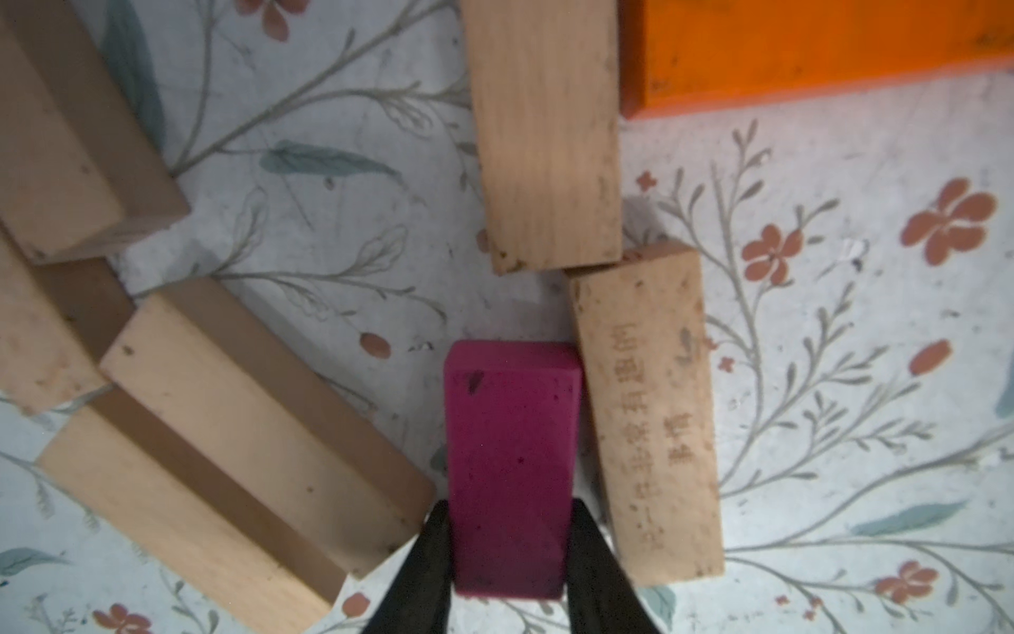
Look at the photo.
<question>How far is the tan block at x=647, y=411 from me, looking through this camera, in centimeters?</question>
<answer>around 7.4 centimetres</answer>
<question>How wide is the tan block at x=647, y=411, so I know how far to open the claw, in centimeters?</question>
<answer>around 2.5 centimetres</answer>
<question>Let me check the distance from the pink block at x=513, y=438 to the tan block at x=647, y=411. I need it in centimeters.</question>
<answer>around 2.8 centimetres</answer>
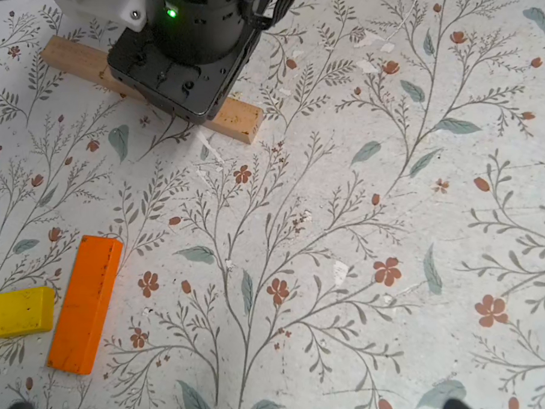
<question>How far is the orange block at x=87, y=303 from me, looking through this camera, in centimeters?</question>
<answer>around 28.7 centimetres</answer>
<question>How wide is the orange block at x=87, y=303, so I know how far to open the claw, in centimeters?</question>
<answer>around 3.2 centimetres</answer>
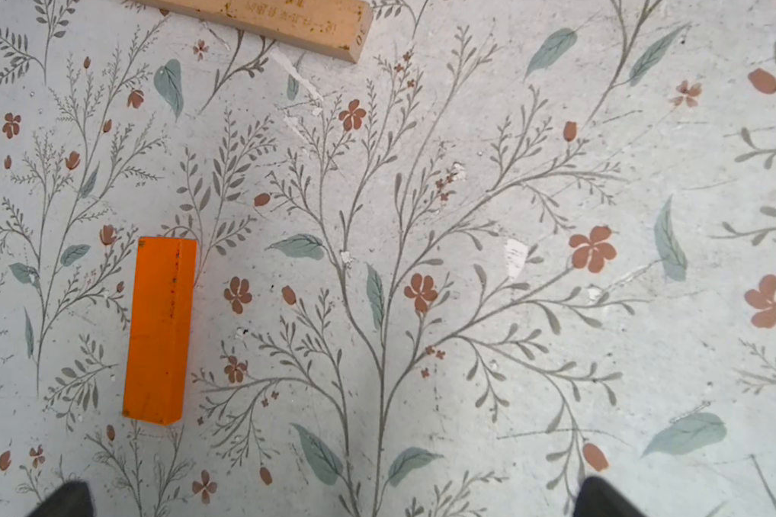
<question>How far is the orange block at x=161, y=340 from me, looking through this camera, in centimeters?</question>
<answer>around 26.3 centimetres</answer>
